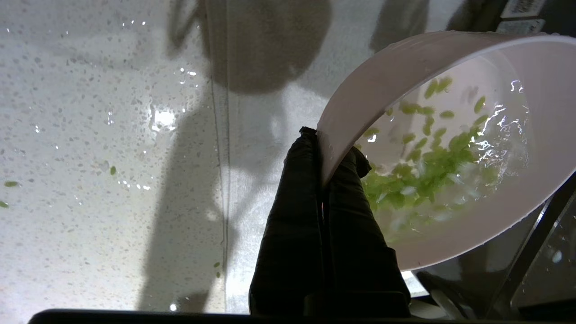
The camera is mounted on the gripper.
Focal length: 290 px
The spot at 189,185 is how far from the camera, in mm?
Approximately 293 millimeters.
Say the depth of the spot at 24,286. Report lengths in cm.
It's about 28.2 centimeters away.
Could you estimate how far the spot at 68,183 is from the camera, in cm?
25.6 centimeters from the camera.
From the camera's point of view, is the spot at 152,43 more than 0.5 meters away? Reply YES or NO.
NO.
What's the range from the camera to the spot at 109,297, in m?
Around 0.318 meters.
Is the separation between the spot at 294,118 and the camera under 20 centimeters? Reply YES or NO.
NO.
